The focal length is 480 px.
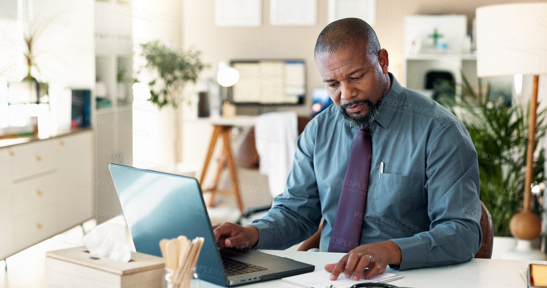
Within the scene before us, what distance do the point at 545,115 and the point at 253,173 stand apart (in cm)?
272

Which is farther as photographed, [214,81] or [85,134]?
[214,81]

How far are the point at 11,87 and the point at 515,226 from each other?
3.21 m

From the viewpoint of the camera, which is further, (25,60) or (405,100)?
(25,60)

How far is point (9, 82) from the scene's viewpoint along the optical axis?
3008 mm

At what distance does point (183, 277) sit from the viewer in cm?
73

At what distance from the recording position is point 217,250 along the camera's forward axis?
90 centimetres

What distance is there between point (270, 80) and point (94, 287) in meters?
4.12

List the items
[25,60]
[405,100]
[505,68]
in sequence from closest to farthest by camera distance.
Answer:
[405,100] < [505,68] < [25,60]

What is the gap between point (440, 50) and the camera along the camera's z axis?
4.48 meters

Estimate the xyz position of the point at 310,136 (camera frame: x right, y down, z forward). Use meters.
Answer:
(0.12, -0.03, 1.59)

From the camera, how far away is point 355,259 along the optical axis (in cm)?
102

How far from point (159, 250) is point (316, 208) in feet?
2.18

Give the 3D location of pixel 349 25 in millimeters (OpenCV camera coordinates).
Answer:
(224, -349, 1407)

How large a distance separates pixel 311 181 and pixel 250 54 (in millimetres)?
3469

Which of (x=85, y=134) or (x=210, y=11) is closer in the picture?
(x=85, y=134)

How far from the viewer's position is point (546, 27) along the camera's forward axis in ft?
7.80

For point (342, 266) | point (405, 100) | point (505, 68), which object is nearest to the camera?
point (342, 266)

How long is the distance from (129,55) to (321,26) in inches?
73.9

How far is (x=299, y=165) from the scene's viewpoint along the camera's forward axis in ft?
5.21

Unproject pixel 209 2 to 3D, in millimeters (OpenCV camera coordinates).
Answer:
(-640, -1418, 4824)

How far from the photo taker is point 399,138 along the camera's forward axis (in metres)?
1.42

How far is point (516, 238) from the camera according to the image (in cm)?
296
